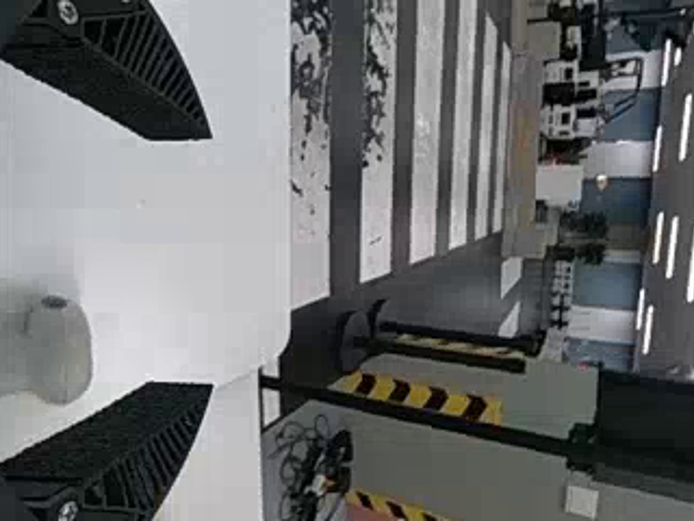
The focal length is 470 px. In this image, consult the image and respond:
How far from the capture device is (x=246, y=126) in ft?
1.78

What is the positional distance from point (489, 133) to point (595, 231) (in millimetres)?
9664

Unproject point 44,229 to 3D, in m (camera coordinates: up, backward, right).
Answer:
(0.024, -0.364, -0.225)

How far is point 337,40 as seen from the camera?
6.962 feet

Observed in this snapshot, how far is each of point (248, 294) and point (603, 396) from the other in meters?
1.18

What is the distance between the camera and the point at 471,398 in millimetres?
2188

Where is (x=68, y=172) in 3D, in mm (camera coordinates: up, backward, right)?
(68, -375, -214)

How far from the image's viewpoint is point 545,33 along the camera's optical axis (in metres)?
5.80

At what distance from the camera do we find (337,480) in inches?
93.23

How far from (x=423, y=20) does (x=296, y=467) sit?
2751 mm

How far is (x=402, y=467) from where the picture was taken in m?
2.35

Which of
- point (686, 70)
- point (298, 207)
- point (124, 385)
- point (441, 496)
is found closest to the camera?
point (124, 385)

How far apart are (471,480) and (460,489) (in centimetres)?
7.8

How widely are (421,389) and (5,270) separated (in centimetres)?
214.1

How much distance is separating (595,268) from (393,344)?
12.84m

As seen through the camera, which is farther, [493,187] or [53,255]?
[493,187]

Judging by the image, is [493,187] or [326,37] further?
[493,187]

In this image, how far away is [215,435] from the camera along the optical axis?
606 mm

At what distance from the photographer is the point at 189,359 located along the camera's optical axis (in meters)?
0.50

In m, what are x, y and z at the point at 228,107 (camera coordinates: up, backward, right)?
(0.166, -0.519, -0.127)

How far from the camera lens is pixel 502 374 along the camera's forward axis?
2.52 metres

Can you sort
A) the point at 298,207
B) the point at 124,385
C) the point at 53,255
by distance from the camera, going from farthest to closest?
the point at 298,207 → the point at 124,385 → the point at 53,255

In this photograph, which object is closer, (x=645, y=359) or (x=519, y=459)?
(x=519, y=459)
